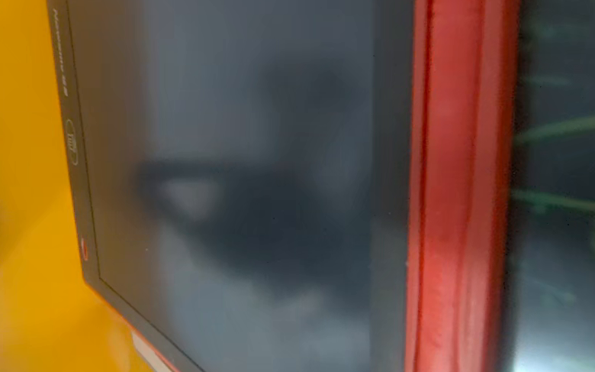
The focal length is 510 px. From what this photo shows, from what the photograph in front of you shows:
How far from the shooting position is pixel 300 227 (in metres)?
0.119

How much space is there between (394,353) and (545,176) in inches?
1.80

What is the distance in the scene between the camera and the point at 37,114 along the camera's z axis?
0.241 m

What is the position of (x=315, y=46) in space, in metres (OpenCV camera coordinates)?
(0.003, -0.026, 0.104)

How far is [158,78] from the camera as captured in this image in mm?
158

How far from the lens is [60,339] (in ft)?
0.867

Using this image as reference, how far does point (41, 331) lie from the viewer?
0.859ft

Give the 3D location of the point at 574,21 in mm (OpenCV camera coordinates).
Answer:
(37, -20, 68)

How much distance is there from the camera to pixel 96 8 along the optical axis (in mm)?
183

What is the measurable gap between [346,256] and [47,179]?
19.5 cm

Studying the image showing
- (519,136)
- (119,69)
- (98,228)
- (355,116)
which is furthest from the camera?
(98,228)

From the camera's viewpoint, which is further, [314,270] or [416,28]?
[314,270]

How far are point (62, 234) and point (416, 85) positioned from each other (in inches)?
8.88

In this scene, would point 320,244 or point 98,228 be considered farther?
point 98,228

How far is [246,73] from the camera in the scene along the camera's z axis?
4.88 inches

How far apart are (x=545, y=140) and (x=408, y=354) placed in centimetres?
4.7

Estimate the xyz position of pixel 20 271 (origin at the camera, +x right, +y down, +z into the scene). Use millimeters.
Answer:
(-138, 39, 255)

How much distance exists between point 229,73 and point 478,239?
0.074 metres

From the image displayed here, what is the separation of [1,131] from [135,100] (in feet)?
0.343

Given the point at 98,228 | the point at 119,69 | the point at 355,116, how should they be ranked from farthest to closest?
1. the point at 98,228
2. the point at 119,69
3. the point at 355,116

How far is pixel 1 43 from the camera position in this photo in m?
0.226

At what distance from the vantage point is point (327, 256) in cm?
11.4

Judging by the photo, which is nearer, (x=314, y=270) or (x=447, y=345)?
(x=447, y=345)
